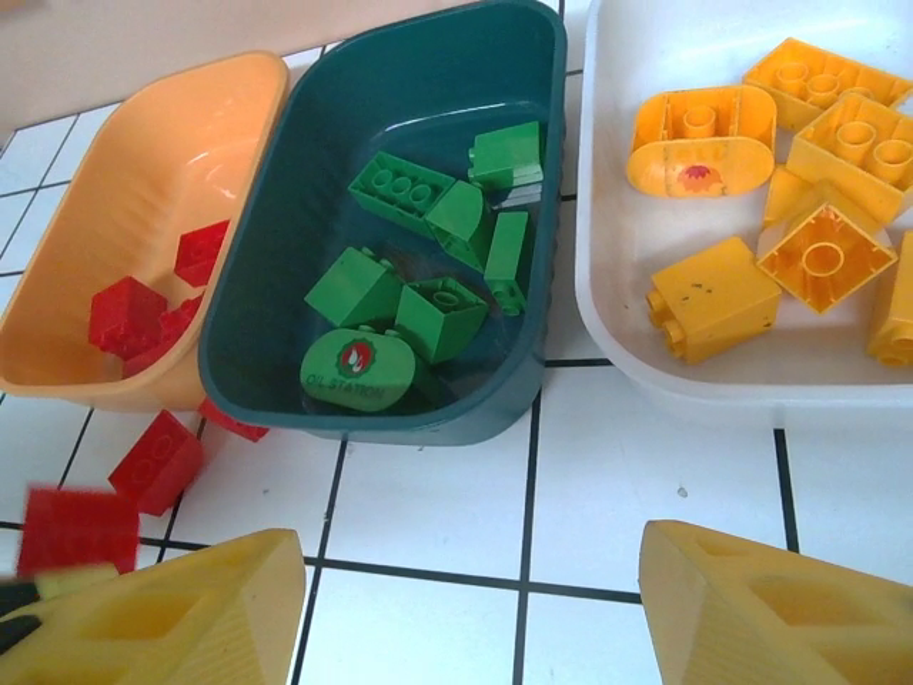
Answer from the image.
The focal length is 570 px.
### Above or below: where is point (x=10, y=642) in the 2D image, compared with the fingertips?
In the 2D image, point (x=10, y=642) is below the fingertips.

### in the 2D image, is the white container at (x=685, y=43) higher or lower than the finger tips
The white container at (x=685, y=43) is higher in the 2D image.

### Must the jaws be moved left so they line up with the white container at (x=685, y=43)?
no

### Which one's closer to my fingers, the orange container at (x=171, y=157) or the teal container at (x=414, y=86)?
The answer is the teal container.

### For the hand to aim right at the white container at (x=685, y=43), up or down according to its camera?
Up.

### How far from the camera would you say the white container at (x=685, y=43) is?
30.7 cm.

